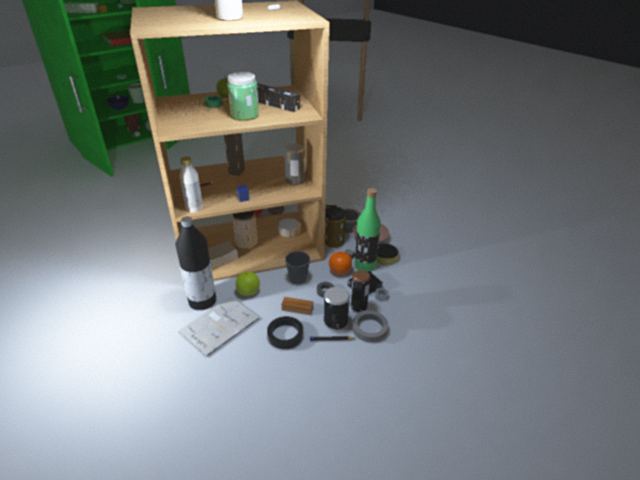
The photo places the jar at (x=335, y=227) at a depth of 1.61 meters.
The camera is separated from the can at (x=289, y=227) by 1.70 meters.
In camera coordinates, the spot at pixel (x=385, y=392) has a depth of 1.19 meters.
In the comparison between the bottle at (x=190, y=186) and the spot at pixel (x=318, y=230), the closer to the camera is the bottle at (x=190, y=186).
